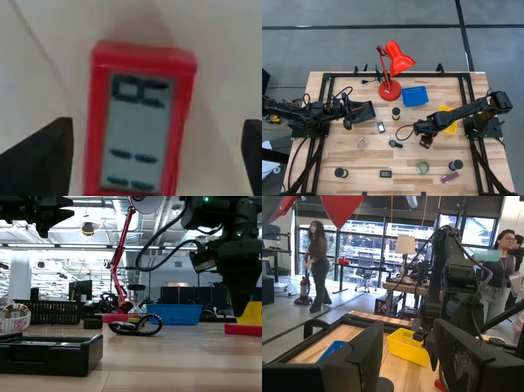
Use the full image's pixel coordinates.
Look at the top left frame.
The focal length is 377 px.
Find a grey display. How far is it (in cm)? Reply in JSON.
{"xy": [139, 143], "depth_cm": 13.1}
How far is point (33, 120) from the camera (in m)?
0.15
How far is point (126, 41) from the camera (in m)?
0.13
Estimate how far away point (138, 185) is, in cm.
13.6
